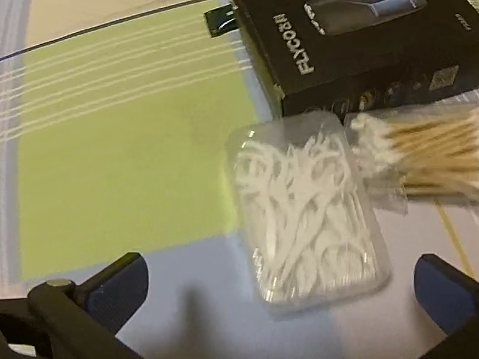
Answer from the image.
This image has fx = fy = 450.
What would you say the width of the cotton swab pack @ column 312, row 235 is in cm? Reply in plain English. 5.6 centimetres wide.
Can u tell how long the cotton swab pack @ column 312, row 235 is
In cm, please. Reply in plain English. That's around 8.6 centimetres.
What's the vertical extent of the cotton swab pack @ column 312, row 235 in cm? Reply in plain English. Its top is 2.7 centimetres up.
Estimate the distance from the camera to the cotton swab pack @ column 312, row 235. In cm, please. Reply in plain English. Roughly 18.7 centimetres.
